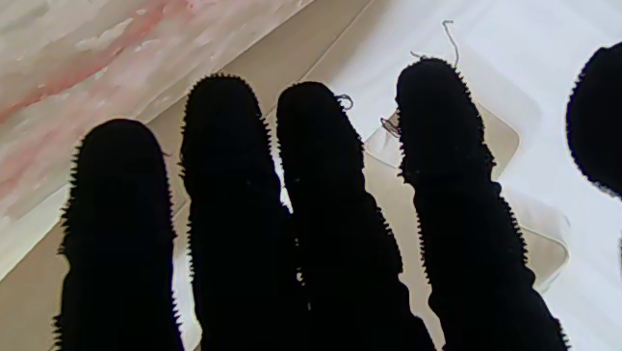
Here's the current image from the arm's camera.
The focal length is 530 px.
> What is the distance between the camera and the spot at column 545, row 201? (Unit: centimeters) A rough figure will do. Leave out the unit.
49
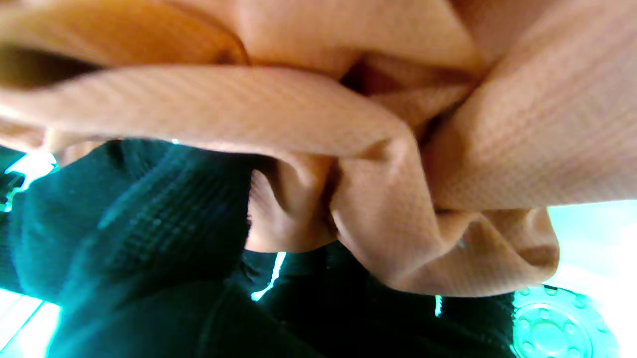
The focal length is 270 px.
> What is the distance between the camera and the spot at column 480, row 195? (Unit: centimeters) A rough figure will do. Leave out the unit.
6
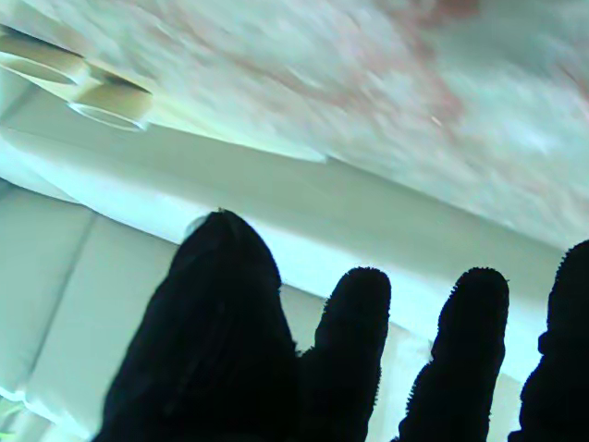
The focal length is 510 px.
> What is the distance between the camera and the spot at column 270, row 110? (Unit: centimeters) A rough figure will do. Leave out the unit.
50
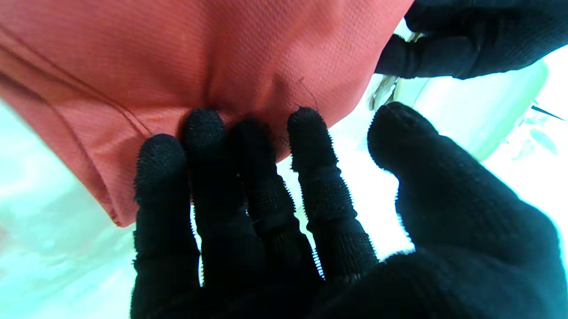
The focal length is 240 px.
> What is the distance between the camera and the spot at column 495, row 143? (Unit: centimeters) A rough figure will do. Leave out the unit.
56
